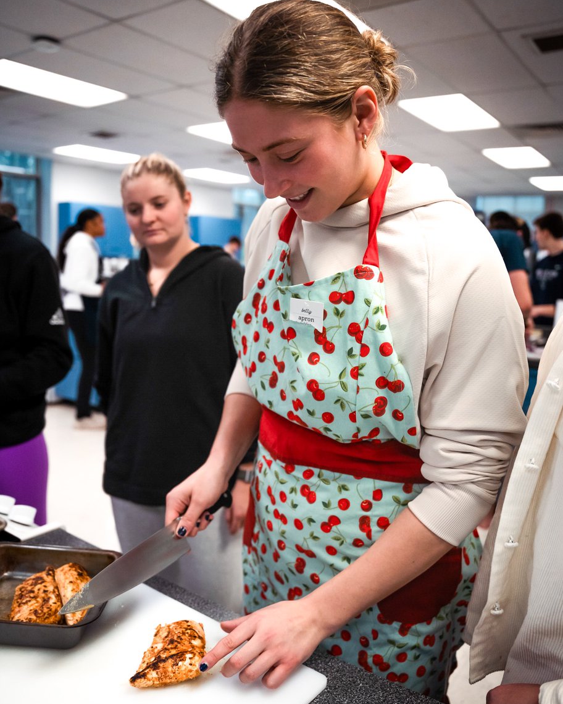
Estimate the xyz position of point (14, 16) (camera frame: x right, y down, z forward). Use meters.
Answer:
(-1.57, -1.98, 3.44)

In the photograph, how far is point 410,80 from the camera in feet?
3.17

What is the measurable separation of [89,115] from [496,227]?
4090mm

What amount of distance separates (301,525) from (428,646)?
284 millimetres

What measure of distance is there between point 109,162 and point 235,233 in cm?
214

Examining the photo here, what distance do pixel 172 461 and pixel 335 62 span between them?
1.16m

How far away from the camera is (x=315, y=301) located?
0.91 meters

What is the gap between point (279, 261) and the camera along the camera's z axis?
3.36 ft

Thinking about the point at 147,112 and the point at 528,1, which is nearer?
the point at 528,1

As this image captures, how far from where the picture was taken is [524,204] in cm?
1084

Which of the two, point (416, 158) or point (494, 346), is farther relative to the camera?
point (416, 158)

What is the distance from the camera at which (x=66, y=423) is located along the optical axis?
208 inches

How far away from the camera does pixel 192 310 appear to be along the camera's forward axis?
165cm

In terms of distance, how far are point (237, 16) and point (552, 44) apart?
193cm

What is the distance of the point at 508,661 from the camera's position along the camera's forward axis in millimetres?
850

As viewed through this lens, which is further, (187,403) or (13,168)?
(13,168)

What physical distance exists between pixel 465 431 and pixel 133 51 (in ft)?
13.1

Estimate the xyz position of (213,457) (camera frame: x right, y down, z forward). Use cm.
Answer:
(-13, 20, 115)

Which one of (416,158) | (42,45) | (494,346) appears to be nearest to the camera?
(494,346)

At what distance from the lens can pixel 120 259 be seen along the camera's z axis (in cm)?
660

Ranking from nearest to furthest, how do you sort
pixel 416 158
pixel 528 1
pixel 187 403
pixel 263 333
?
1. pixel 263 333
2. pixel 187 403
3. pixel 528 1
4. pixel 416 158

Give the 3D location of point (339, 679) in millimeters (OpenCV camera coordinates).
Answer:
(77, 436, 791)

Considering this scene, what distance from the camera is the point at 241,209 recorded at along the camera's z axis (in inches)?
471
